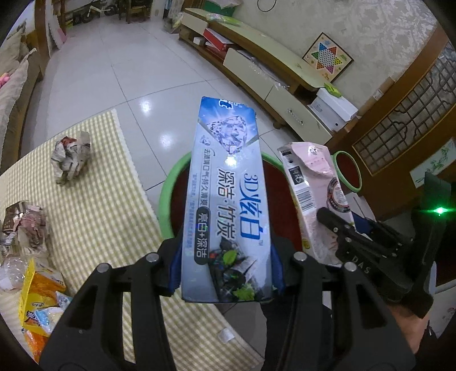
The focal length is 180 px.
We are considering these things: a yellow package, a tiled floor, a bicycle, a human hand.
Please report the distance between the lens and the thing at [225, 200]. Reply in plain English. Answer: The scene depth at the thing at [225, 200] is 9.2 centimeters.
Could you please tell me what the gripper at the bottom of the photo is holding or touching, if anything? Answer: A blue and white package
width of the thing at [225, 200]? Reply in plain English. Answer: The real width of the thing at [225, 200] is roughly 4.4 centimeters.
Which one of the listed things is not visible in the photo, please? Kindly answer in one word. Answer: Bicycle
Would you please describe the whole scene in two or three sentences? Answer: The view looks down into a room with a pale tiled floor, where several shiny or crumpled packages lie on a light checked surface at the left. Black grippers are near a round container with a green rim, and a person's hand can be seen at the lower right. Wooden furniture with light-coloured panels stands along the wall in the background.
